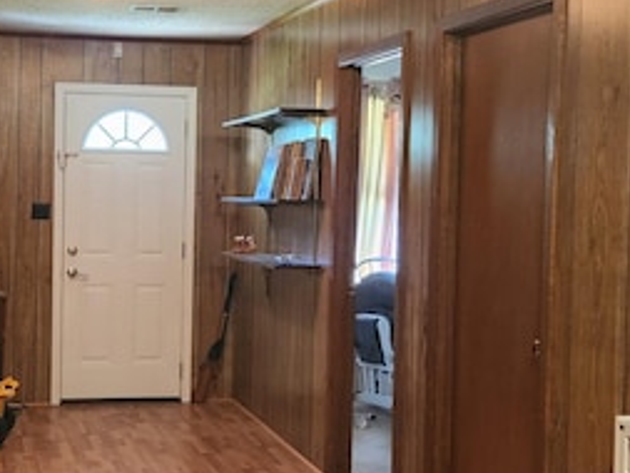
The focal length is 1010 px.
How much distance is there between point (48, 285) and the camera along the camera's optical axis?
623cm

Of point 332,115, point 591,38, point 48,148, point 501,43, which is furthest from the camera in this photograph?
point 48,148

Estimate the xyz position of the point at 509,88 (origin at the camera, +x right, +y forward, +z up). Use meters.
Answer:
(0.62, 3.42, 0.48)

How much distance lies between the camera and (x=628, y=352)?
2771 mm

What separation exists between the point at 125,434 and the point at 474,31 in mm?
3131

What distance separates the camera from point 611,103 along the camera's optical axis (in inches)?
112

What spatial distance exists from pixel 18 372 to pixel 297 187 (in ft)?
7.73

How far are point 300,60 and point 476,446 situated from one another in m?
2.48

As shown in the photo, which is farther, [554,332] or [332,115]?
[332,115]

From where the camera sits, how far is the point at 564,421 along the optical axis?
3022 millimetres

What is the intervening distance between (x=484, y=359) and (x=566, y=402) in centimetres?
57

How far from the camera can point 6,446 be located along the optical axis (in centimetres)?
519

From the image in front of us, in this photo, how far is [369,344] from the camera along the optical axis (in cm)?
628

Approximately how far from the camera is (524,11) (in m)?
3.28

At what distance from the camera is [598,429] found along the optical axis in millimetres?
2883

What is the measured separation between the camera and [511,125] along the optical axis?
3396 mm

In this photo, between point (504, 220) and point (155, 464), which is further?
point (155, 464)

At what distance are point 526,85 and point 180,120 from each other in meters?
3.48

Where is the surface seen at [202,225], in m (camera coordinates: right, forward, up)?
(-0.73, 6.53, 0.07)

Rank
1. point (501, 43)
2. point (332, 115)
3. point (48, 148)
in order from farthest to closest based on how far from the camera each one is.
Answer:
point (48, 148), point (332, 115), point (501, 43)

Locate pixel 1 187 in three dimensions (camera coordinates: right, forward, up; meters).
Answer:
(-1.94, 6.09, 0.30)

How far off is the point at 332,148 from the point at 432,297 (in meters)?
1.29

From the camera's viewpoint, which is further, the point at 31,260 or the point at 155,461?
the point at 31,260
